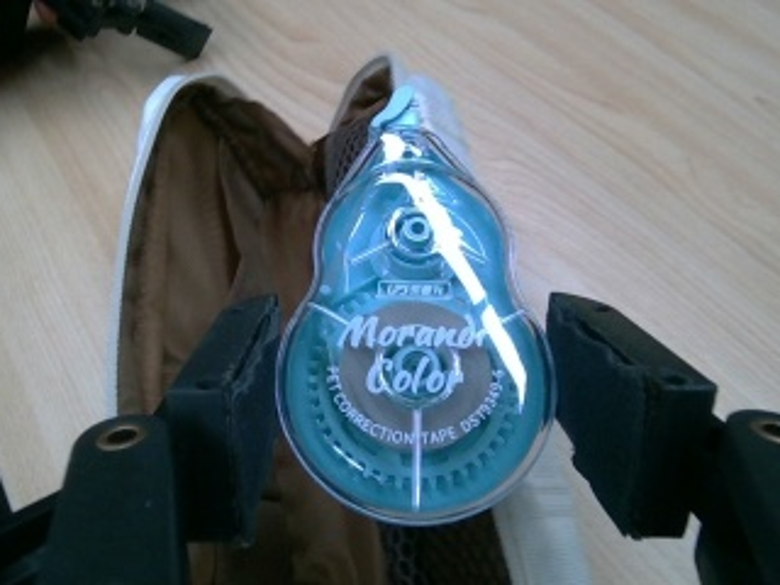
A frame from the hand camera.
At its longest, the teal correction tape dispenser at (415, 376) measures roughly 5.9 centimetres.
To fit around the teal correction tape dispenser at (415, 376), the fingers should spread 4.1 centimetres.
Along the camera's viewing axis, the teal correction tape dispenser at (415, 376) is 7.9 centimetres out.
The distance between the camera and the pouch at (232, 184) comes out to 22.6 centimetres.
